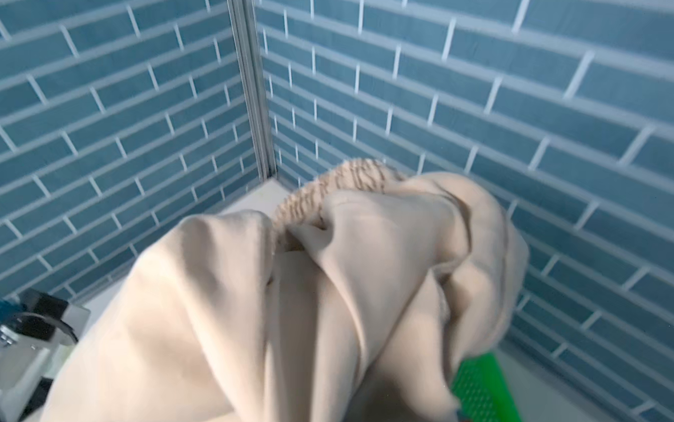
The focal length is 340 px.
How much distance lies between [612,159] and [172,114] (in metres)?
0.603

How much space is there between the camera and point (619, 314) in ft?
1.424

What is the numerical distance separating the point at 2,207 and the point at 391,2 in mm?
601

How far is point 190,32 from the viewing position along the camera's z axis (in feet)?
1.727

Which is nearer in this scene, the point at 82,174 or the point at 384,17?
the point at 384,17

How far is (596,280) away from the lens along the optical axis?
43.2 cm

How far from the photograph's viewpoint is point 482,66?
383 millimetres

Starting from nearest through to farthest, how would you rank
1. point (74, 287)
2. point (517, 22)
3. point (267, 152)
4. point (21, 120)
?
point (517, 22) → point (21, 120) → point (74, 287) → point (267, 152)

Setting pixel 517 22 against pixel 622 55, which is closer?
pixel 622 55

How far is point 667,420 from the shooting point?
45.9cm

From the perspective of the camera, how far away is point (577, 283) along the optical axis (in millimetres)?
449

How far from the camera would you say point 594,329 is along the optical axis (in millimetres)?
463

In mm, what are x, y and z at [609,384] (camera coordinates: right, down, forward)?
(344, 206, 487)

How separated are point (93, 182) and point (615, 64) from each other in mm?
676

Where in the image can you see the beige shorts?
(327,307)

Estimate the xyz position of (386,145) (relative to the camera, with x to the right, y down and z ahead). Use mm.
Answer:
(72, -94, 535)

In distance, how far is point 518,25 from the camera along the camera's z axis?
34.3 cm
